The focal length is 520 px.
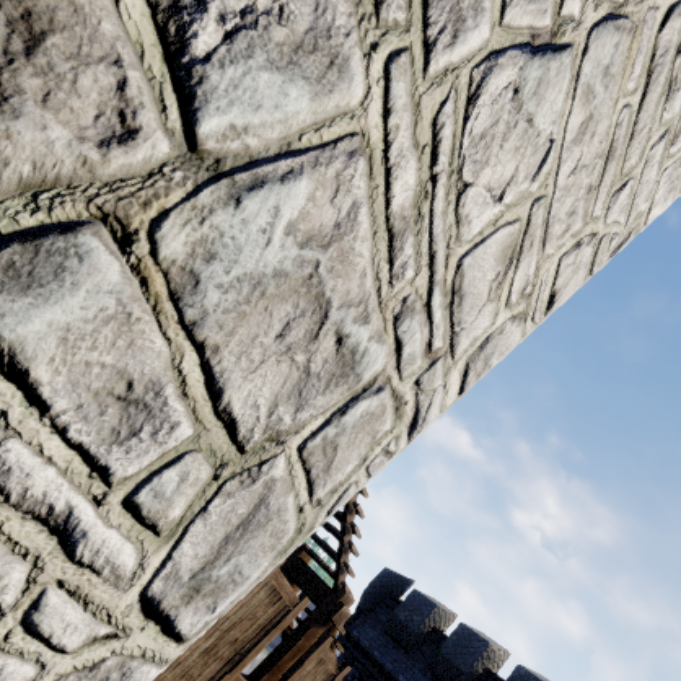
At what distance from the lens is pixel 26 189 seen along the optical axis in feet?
3.70

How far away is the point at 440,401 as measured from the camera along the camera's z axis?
3039mm

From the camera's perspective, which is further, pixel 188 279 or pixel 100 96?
pixel 188 279

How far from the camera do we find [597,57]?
236 centimetres

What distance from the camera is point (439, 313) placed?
2.52m

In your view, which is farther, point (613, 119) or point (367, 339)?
point (613, 119)

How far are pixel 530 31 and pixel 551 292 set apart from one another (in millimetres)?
1844

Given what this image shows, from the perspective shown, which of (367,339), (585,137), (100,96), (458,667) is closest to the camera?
(100,96)

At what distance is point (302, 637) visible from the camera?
8728 mm

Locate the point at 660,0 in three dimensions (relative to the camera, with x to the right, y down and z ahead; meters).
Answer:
(1.64, -1.73, 2.50)

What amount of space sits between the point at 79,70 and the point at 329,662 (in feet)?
29.5

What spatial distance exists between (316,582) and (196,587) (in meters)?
8.02

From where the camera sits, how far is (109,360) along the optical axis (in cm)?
145

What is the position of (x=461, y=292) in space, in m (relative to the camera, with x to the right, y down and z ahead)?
(0.62, -0.24, 2.57)

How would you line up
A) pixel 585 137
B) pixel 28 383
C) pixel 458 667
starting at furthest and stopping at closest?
pixel 458 667 > pixel 585 137 > pixel 28 383

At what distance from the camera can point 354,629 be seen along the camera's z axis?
20.3 meters

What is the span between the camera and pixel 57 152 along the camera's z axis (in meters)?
1.13

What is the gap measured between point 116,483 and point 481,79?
1.87 metres

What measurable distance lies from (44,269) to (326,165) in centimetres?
82

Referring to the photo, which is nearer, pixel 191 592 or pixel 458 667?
pixel 191 592

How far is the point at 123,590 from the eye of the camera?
1.95 meters

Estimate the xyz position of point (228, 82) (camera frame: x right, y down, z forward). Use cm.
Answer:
(-27, -63, 129)

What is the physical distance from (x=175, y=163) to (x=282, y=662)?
9.21m
